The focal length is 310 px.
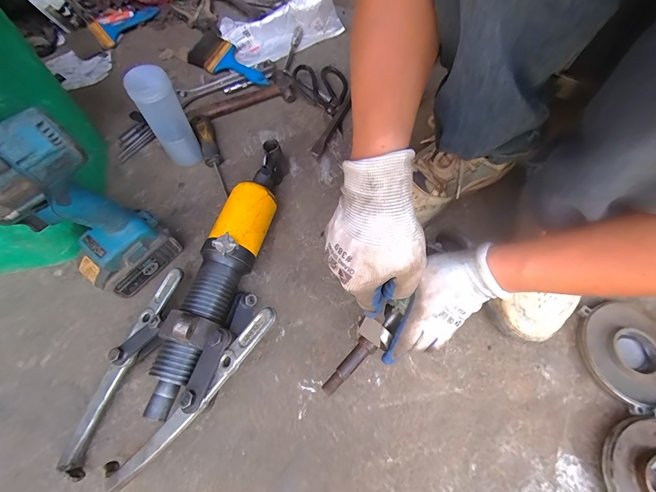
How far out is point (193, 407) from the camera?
325 mm

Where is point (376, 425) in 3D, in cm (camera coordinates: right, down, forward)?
(5.9, 22.2, 38.5)

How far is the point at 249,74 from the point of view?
2.031 ft

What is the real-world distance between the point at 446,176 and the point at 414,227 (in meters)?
0.22

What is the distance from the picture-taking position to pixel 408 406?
39.3 centimetres

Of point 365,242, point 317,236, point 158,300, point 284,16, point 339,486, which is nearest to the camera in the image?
point 365,242

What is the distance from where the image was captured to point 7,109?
0.36 metres

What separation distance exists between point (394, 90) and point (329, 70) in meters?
0.46

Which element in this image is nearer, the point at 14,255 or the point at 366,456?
the point at 366,456

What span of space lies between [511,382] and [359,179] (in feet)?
1.16

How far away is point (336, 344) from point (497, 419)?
0.22 m

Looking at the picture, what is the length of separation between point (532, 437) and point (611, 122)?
0.37m

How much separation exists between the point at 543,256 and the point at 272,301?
33.2 cm

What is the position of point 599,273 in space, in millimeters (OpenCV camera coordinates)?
(229, 24, 263)

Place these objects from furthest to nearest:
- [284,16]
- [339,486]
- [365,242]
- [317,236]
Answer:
[284,16] > [317,236] > [339,486] > [365,242]

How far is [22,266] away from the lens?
45.8cm

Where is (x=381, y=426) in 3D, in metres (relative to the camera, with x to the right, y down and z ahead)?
(0.066, 0.223, 0.384)

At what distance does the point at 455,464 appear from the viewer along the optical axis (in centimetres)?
36.8

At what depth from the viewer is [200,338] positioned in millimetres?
356

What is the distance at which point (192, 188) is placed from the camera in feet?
1.73

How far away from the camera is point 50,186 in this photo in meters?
0.29

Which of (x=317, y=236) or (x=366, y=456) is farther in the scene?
(x=317, y=236)
